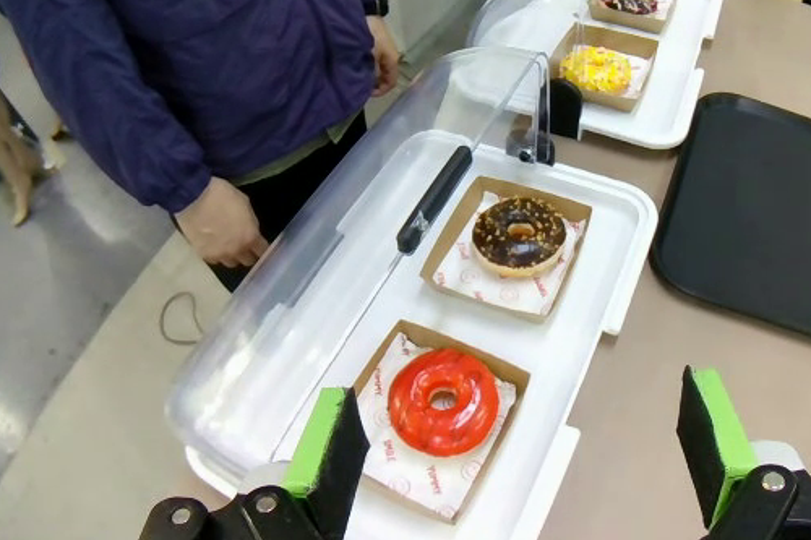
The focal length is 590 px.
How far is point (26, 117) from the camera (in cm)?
232.2
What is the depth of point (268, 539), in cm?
8.4
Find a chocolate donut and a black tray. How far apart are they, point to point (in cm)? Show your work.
Chocolate donut: at (519, 234), depth ≈ 58.3 cm
Black tray: at (769, 222), depth ≈ 61.2 cm
Gap in the image plane ≈ 29.0 cm
Depth gap = 61.2 - 58.3 = 2.9 cm
Distance = √(gap in the image plane² + depth gap²) = √(29.0² + 2.9²) = 29.1 cm
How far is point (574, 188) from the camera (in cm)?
63.1
